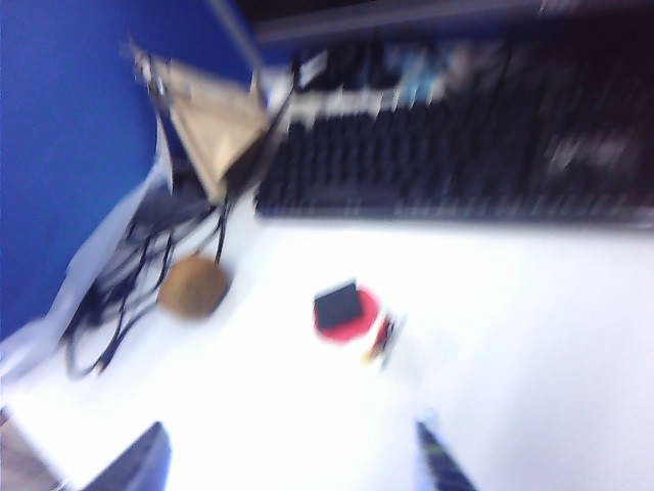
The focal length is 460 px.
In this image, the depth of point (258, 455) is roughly 0.34 m.
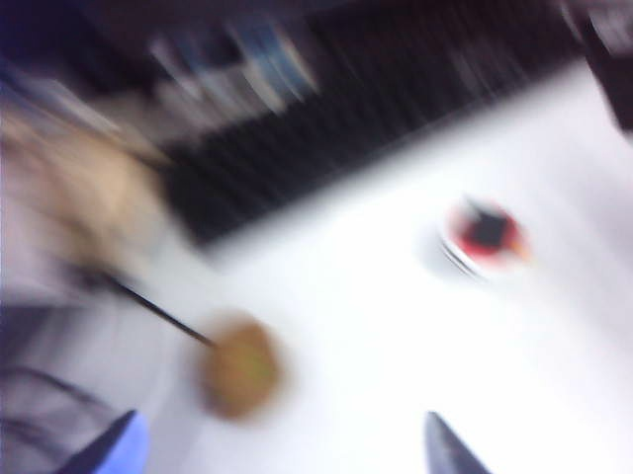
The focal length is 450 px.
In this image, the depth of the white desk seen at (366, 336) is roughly 0.35 m.
